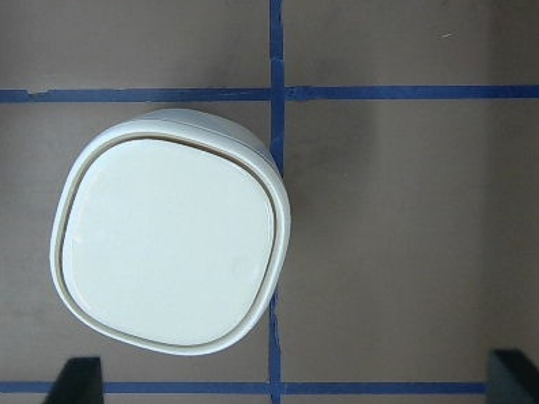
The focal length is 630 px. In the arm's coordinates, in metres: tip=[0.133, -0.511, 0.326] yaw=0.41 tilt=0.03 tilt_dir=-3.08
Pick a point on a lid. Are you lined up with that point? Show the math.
Lid: pixel (164, 241)
Spot straight below the gripper: (275, 215)
Gap right in the image ≈ -0.063 m
Gap up in the image ≈ -0.014 m
Image right, in the arm's axes = (cos(yaw), sin(yaw)) = (cos(0.41), sin(0.41)) = (0.917, 0.399)
Image up, in the arm's axes = (-sin(yaw), cos(yaw)) = (-0.399, 0.917)
Move = gap right · image right + gap up · image up = -0.063 · (0.917, 0.399) + (-0.014) · (-0.399, 0.917) = (-0.052, -0.038) m
New position = tip + move = (0.133, -0.511) + (-0.052, -0.038) = (0.081, -0.549) m
Length of the move = √((-0.052)² + (-0.038)²) = 0.064 m
Lined up (within 0.02 m)? 0.064 ≥ 0.02, so no
